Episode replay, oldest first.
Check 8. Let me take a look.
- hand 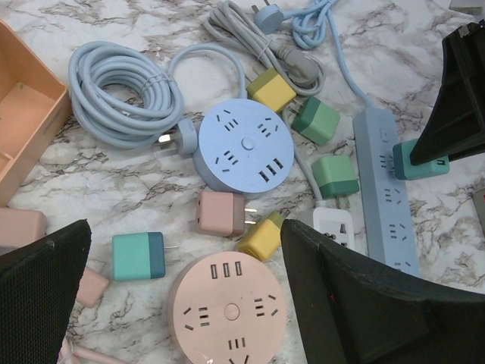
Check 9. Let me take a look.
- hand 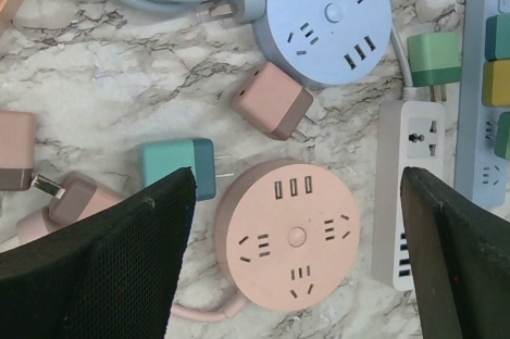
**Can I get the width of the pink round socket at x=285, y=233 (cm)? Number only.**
11.1

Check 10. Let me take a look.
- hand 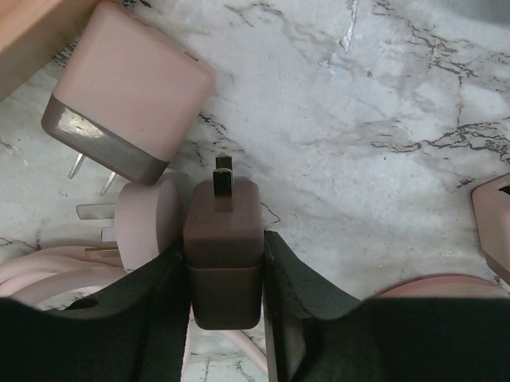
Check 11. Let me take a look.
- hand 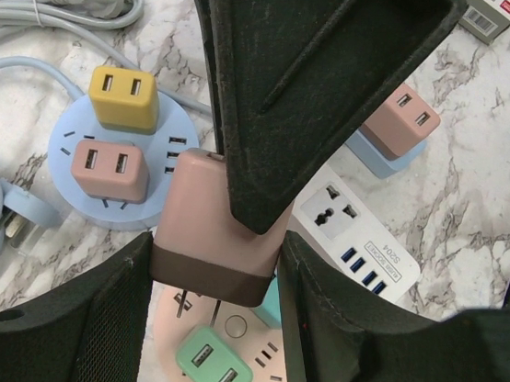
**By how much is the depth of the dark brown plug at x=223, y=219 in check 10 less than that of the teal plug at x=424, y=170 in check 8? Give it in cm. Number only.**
22.4

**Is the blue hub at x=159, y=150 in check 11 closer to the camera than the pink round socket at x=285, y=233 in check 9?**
yes

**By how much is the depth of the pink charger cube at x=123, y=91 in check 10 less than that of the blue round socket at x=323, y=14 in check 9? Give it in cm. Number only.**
24.7

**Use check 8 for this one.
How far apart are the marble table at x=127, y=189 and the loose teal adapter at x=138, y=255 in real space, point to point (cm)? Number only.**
7.2

